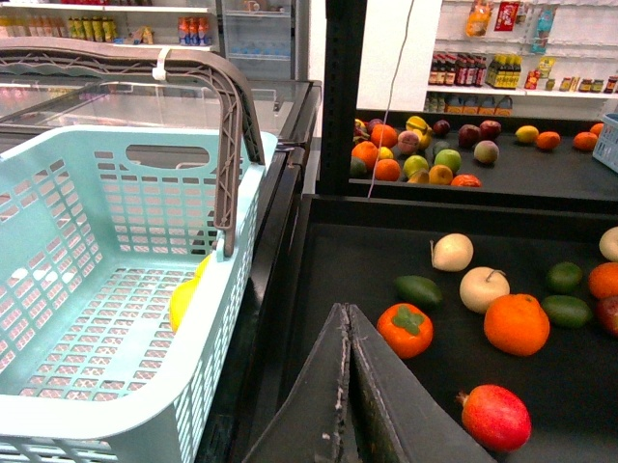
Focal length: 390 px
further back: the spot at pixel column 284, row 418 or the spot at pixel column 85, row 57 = spot at pixel column 85, row 57
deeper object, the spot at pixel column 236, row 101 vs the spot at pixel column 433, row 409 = spot at pixel column 236, row 101
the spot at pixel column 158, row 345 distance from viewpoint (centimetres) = 41.7
